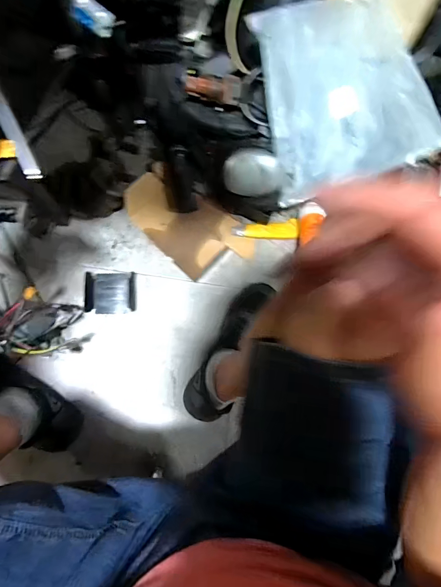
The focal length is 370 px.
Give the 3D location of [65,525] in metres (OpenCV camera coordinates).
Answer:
(-0.151, 0.228, 0.368)

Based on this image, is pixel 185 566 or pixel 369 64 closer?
pixel 185 566

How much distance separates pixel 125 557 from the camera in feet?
1.237

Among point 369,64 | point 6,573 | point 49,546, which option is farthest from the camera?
point 369,64

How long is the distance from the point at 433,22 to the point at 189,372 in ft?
2.563

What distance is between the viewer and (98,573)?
1.164 ft

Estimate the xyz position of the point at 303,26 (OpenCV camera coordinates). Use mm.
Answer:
(139, -443, 629)

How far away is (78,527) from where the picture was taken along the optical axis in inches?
14.79

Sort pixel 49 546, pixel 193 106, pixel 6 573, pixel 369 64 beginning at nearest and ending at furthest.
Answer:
pixel 6 573 → pixel 49 546 → pixel 369 64 → pixel 193 106

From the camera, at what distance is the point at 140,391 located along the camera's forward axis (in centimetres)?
73.3

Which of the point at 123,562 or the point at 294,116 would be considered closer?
the point at 123,562

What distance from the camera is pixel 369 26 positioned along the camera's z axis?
64.4 cm

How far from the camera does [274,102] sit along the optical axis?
658 mm

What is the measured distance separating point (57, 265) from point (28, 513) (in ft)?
1.620

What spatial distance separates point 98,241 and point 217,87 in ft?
1.208

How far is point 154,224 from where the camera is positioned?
2.513 ft

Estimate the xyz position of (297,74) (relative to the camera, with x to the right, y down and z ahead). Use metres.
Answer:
(0.135, -0.378, 0.652)

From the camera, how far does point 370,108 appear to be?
68.1 cm

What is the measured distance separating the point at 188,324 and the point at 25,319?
285mm

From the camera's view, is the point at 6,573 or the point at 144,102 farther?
the point at 144,102

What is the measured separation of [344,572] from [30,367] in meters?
0.591

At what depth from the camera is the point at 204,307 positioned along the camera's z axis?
0.756 metres

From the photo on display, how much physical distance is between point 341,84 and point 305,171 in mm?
157
